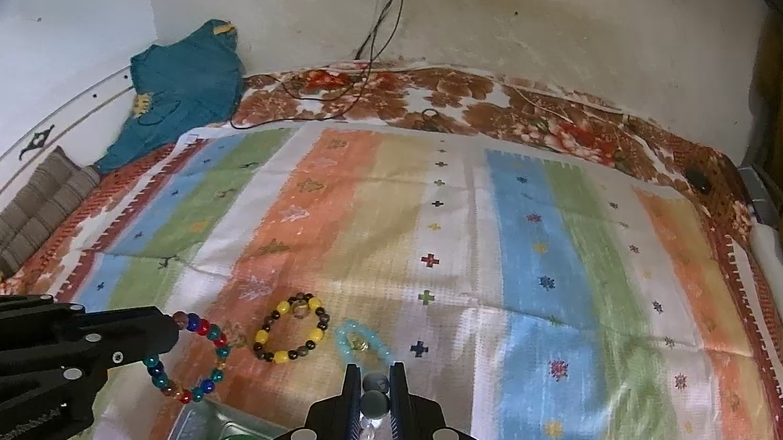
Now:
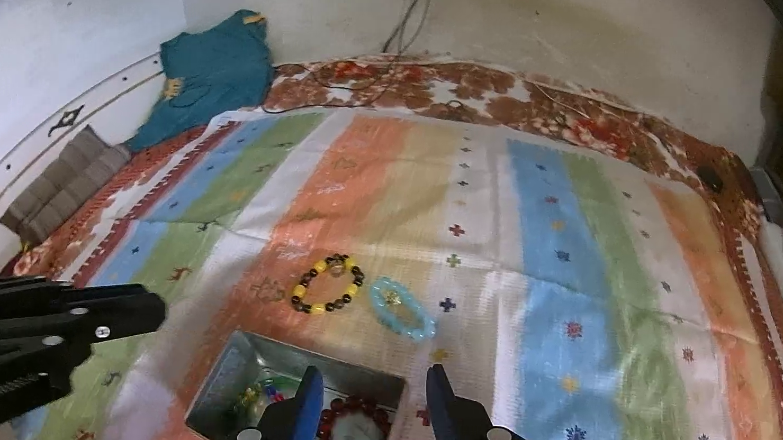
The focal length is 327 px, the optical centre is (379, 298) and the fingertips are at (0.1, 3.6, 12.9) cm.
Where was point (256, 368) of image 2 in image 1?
[219, 424]
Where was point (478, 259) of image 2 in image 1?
[453, 294]
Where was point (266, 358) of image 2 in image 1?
[227, 415]
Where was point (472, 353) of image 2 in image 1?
[446, 403]
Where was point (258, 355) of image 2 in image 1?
[218, 412]
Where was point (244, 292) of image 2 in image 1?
[205, 339]
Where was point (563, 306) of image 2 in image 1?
[546, 344]
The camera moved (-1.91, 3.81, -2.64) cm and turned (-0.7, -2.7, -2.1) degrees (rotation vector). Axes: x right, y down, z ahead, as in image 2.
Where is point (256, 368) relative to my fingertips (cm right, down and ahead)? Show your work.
Same point in image 1: (219, 424)
Lens distortion: too large to triangulate
Depth ≈ 26.8 cm
Right of the camera ≈ -10.9 cm
Down from the camera ≈ 6.2 cm
Offset = (right, down, depth) − fingertips = (-10.9, 6.2, 26.8) − (0.1, 3.6, 12.9) = (-11.0, 2.6, 13.9) cm
Between the fingers? no
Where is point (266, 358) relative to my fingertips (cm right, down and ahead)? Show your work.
Same point in image 1: (227, 415)
Lens distortion: too large to triangulate
Depth ≈ 26.3 cm
Right of the camera ≈ -9.7 cm
Down from the camera ≈ 5.1 cm
Offset = (right, down, depth) − fingertips = (-9.7, 5.1, 26.3) − (0.1, 3.6, 12.9) = (-9.8, 1.5, 13.4) cm
Between the fingers? no
